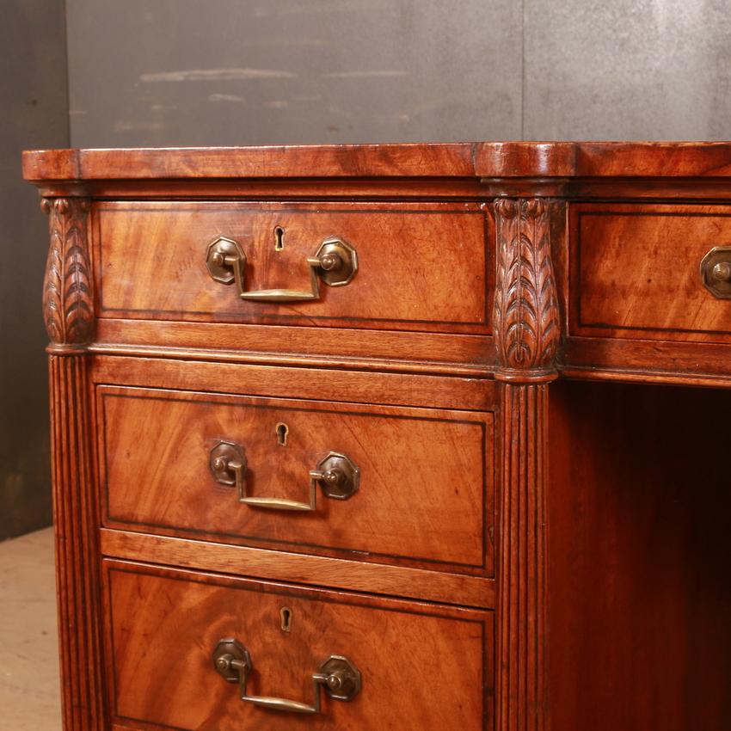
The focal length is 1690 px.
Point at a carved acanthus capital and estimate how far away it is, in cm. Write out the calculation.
Location: (525, 292)
Edges: (522, 199), (527, 382)
Apparent size = √((527 - 522)² + (382 - 199)²) = 183 px
True size ≈ 13.8 cm
Distance = focal length · true size / apparent size = 1690 · 13.8 / 183 = 127.4 cm
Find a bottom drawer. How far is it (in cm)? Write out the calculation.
Location: (286, 656)
Edges: (107, 642), (489, 673)
Apparent size = √((489 - 107)² + (673 - 642)²) = 383 px
True size ≈ 32.3 cm
Distance = focal length · true size / apparent size = 1690 · 32.3 / 383 = 142.5 cm
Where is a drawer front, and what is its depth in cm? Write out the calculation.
Location: (279, 453)
Edges: (101, 450), (489, 498)
Apparent size = √((489 - 101)² + (498 - 450)²) = 391 px
True size ≈ 32.4 cm
Distance = focal length · true size / apparent size = 1690 · 32.4 / 391 = 140.0 cm
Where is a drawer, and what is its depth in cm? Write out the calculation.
Location: (286, 264)
Edges: (97, 257), (486, 271)
Apparent size = √((486 - 97)² + (271 - 257)²) = 389 px
True size ≈ 31.6 cm
Distance = focal length · true size / apparent size = 1690 · 31.6 / 389 = 137.3 cm
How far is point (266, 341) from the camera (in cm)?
139.3
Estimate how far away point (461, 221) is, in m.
1.313
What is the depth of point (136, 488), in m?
1.467
